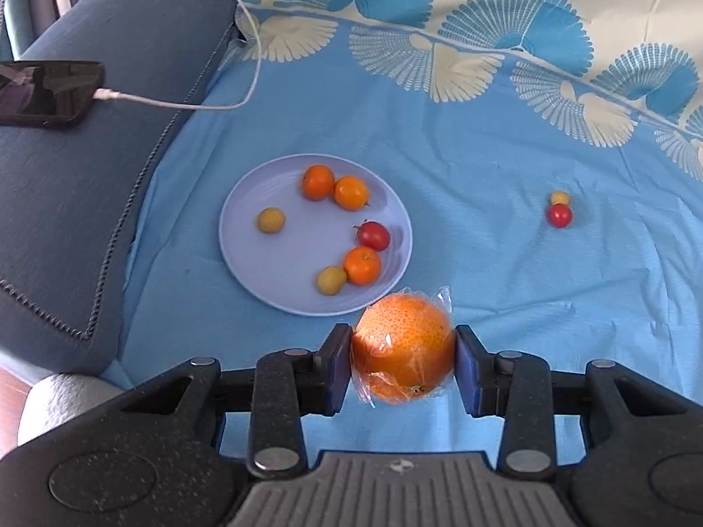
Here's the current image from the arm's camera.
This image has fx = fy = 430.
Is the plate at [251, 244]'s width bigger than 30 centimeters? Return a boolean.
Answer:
false
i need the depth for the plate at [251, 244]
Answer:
39.8 centimeters
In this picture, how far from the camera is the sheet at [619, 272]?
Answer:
49.7 centimeters
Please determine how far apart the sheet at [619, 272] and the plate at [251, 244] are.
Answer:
43.6 centimeters
